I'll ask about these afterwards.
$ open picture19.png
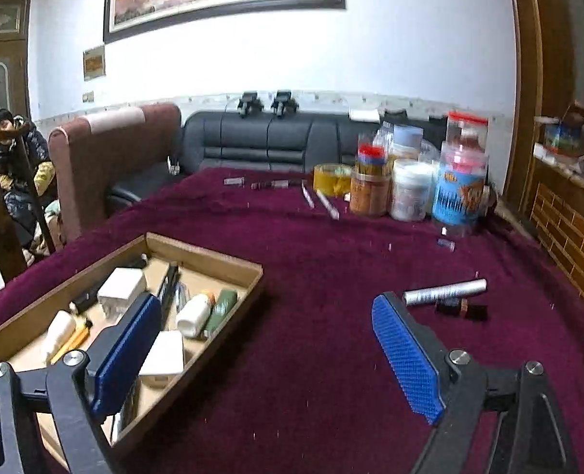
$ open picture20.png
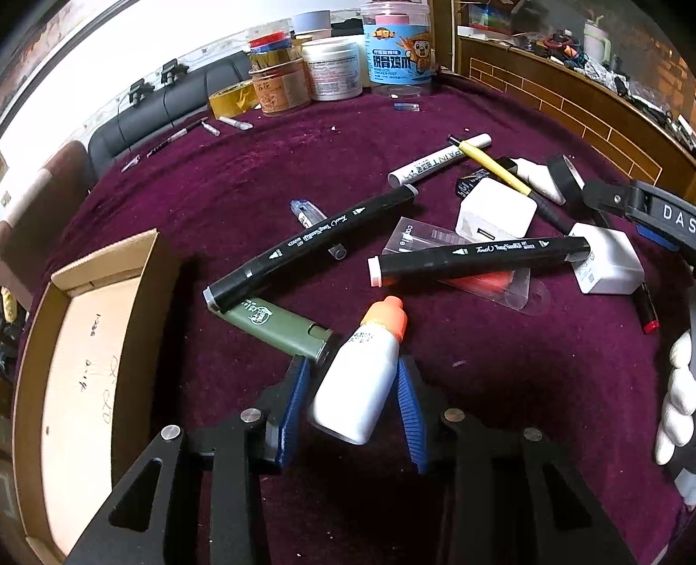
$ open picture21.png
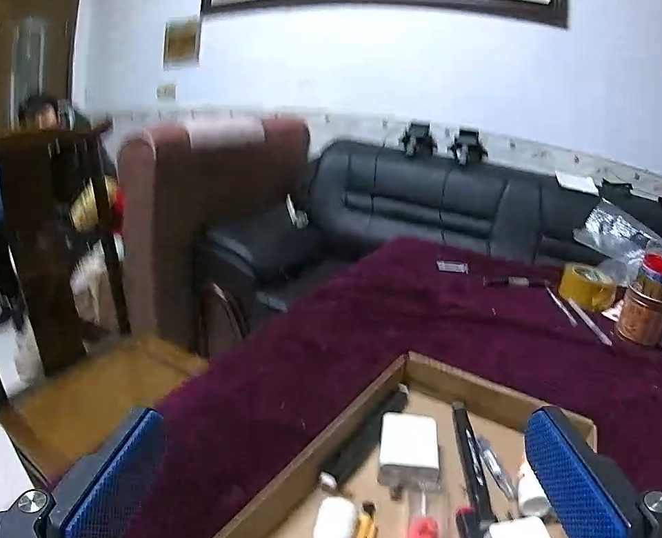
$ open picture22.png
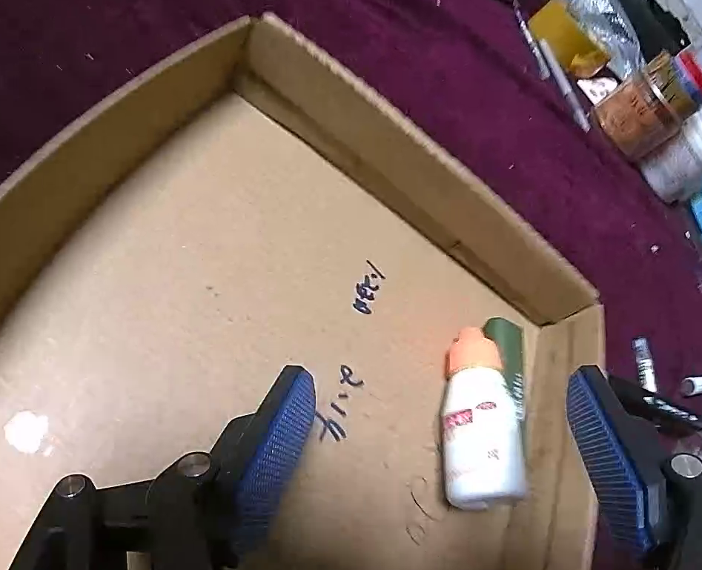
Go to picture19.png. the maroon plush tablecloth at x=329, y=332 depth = 0.3 m.
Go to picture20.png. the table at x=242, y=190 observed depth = 0.2 m.
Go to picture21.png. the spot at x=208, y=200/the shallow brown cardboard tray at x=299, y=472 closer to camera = The shallow brown cardboard tray at x=299, y=472.
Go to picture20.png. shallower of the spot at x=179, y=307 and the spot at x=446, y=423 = The spot at x=446, y=423.
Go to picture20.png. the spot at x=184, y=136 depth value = 0.4 m.
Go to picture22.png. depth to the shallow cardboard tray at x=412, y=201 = 0.2 m.
